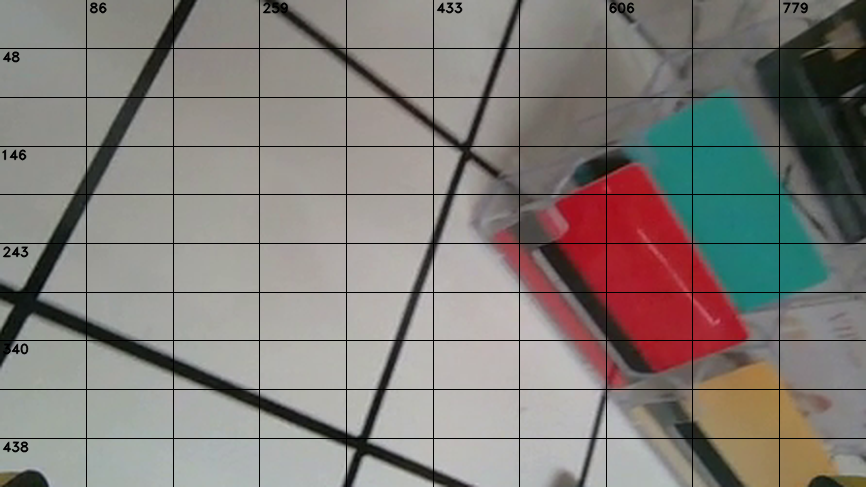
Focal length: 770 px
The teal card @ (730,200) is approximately 0.032 metres in width.
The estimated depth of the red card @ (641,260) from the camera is 0.251 metres.
